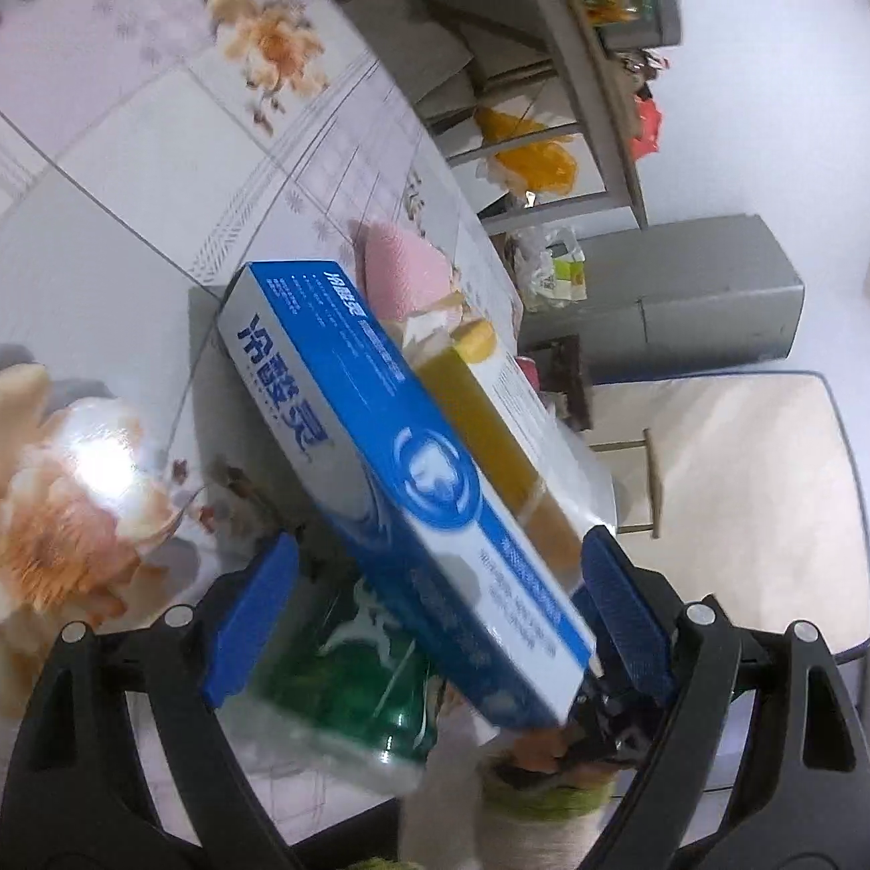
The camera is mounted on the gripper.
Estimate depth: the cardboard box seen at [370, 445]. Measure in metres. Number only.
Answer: 0.126
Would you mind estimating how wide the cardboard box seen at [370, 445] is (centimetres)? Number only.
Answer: 5.5
